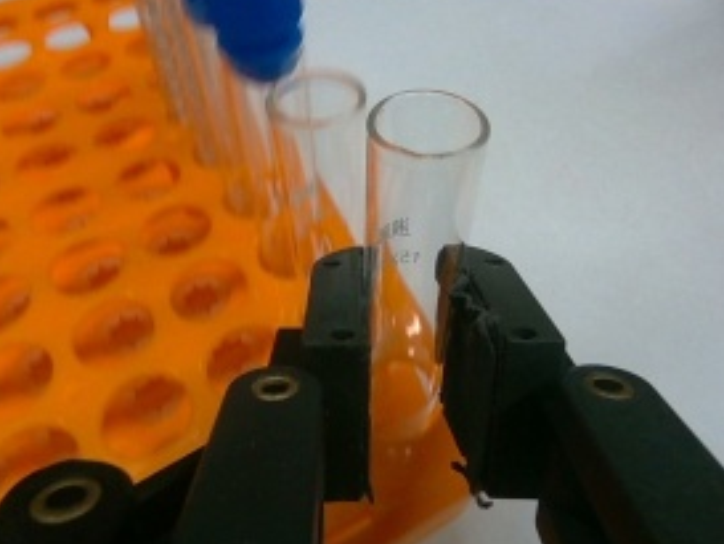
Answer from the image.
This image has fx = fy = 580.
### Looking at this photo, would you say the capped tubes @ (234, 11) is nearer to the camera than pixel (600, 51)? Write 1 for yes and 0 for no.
1

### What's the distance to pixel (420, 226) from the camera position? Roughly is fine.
8 centimeters

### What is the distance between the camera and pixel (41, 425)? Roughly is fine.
11 centimeters

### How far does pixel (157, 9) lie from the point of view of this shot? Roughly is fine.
14 centimeters

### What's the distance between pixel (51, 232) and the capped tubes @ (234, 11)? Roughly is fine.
9 centimeters

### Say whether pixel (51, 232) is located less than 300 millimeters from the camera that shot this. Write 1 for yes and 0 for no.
1

